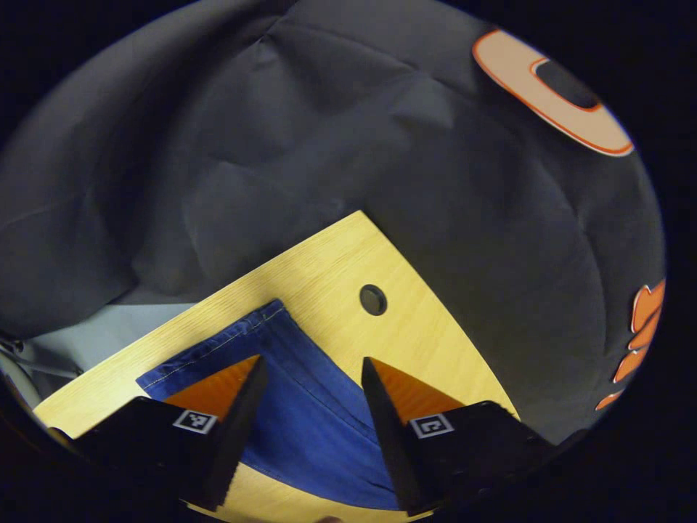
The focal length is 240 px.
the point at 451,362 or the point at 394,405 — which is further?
the point at 451,362

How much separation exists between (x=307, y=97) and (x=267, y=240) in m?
0.40

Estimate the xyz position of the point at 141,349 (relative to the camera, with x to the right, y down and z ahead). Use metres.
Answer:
(-0.224, 0.110, 0.162)

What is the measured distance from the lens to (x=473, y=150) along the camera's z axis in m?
0.26

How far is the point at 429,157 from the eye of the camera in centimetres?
30.6

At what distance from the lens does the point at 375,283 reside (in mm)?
428

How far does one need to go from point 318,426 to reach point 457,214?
15.76 inches

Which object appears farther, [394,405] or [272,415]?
[272,415]

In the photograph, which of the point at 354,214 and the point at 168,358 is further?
the point at 354,214

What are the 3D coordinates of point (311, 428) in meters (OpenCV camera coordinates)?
(-0.036, 0.231, 0.213)

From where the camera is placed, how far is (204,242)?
55.8 cm

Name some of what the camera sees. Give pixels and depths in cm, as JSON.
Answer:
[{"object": "black cloth wall", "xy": [289, 145], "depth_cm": 37.4}, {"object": "tabletop", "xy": [326, 269], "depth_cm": 38.4}, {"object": "jeans", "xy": [304, 407], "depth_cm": 22.6}]

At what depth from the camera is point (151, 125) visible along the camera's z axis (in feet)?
0.70

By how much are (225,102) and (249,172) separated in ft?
0.61

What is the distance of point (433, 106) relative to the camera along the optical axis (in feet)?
0.79

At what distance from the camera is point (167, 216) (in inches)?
17.67

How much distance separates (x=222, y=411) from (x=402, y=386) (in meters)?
0.09

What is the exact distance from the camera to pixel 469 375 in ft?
1.48
